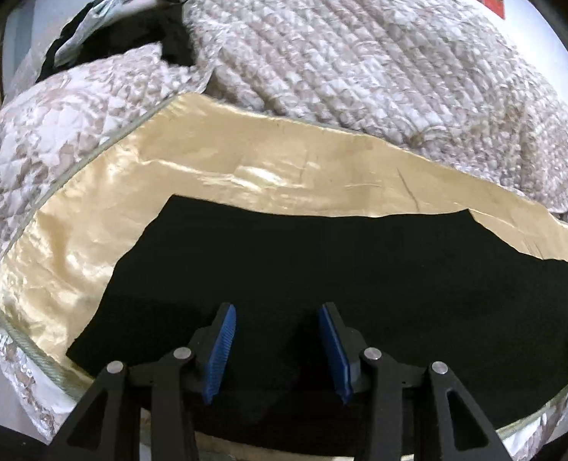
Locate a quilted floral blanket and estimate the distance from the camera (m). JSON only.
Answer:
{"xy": [356, 61], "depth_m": 0.373}

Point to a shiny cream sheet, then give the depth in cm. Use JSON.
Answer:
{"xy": [88, 221], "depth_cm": 15.6}

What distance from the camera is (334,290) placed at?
13.8 centimetres

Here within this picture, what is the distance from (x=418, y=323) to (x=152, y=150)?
32.1 cm

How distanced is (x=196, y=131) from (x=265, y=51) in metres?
0.243

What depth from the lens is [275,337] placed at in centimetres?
11.3

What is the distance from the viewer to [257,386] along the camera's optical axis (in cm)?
9.3

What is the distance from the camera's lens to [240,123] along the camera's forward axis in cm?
35.3

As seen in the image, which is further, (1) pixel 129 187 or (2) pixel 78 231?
(1) pixel 129 187

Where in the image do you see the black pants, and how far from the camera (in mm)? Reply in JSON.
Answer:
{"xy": [317, 267], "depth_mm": 152}

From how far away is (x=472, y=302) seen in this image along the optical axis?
13.2 cm

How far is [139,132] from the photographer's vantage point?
25.7 cm

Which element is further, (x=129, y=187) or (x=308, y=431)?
(x=129, y=187)

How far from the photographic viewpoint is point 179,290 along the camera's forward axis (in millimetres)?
126

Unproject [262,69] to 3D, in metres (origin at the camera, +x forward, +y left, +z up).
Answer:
(0.388, 0.039, 0.323)

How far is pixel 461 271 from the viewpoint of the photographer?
0.503ft

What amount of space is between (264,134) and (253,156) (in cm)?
7.8

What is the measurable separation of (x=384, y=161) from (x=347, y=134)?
0.349ft

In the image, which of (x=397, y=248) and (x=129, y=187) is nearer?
(x=397, y=248)

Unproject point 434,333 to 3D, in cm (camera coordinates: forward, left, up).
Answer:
(11.6, -9.6, -6.3)
